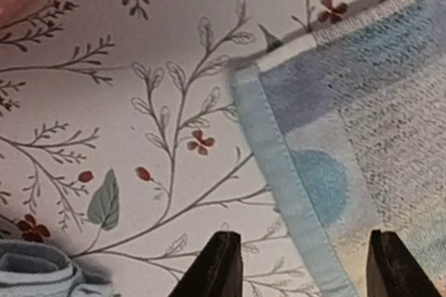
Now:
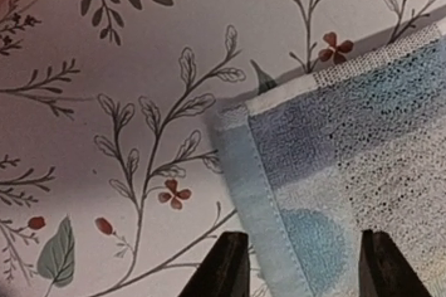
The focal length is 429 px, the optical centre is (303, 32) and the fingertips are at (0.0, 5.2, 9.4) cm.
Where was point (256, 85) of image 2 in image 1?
[264, 45]
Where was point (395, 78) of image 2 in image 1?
[384, 34]
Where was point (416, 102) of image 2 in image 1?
[404, 54]
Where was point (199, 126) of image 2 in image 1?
[218, 83]
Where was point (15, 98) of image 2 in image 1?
[61, 72]
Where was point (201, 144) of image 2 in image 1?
[221, 98]
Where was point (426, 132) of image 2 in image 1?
[414, 80]
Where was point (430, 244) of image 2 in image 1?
[423, 180]
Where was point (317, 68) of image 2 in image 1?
[316, 28]
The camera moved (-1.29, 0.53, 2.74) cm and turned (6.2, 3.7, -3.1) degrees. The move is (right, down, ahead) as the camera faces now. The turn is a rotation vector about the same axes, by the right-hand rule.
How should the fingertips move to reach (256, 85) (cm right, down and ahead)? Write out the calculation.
In image 1: (264, 45)
Lens distortion: small
With the camera's turn undone = (264, 45) rotated by (-6.2, -3.7, 3.1) degrees = (233, 89)
Disparity in x = 233 - 256 = -23 px
Pixels from centre = 233 - 303 = -70 px
Depth = (focal length * move right - pixels from centre * move ahead) / disparity = (429 * (-1.29) - (-70) * 2.74) / (-23) = (-553.41 - (-191.8)) / (-23) = -361.61 / (-23) = 15.7 cm
Right of the camera = (x - centre x) * depth / focal length = (256 - 303) * 15.7 / 429 = -1.7 cm
Down from the camera = (y - centre y) * depth / focal length = (85 - 32) * 15.7 / 429 = 1.9 cm
Offset = (right, down, depth) - fingertips = (-1.7, 1.9, 15.7) - (0.0, 5.2, 9.4) = (-1.7, -3.3, 6.3) cm
If I closed now, would that point be between the fingertips? no
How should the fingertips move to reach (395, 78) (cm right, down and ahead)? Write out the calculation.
In image 1: (384, 34)
Lens distortion: small
With the camera's turn undone = (384, 34) rotated by (-6.2, -3.7, 3.1) degrees = (355, 84)
Disparity in x = 355 - 395 = -40 px
Pixels from centre = 355 - 303 = 52 px
Depth = (focal length * move right - pixels from centre * move ahead) / disparity = (429 * (-1.29) - 52 * 2.74) / (-40) = (-553.41 - 142.48) / (-40) = -695.89 / (-40) = 17.4 cm
Right of the camera = (x - centre x) * depth / focal length = (395 - 303) * 17.4 / 429 = 3.7 cm
Down from the camera = (y - centre y) * depth / focal length = (78 - 32) * 17.4 / 429 = 1.9 cm
Offset = (right, down, depth) - fingertips = (3.7, 1.9, 17.4) - (0.0, 5.2, 9.4) = (3.7, -3.3, 8.0) cm
If I closed now, would that point be between the fingertips? no
